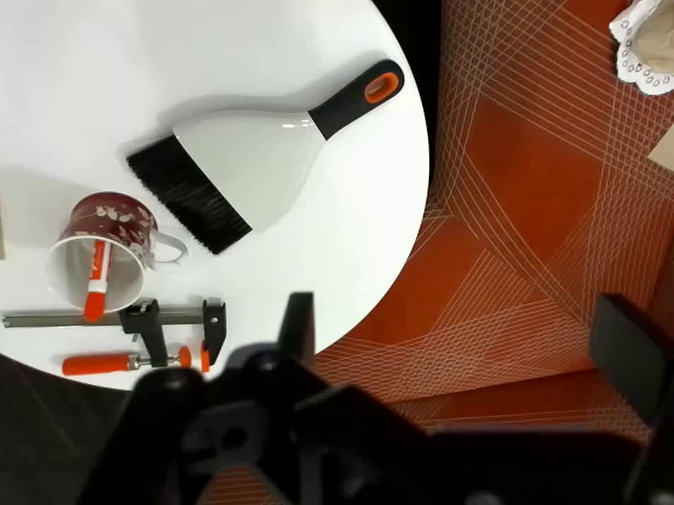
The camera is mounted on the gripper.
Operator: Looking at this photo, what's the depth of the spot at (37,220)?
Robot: 22.4 inches
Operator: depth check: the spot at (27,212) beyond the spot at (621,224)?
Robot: no
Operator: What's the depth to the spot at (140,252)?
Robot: 20.5 inches
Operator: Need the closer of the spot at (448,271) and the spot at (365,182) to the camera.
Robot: the spot at (365,182)
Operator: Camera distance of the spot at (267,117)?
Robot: 20.4 inches
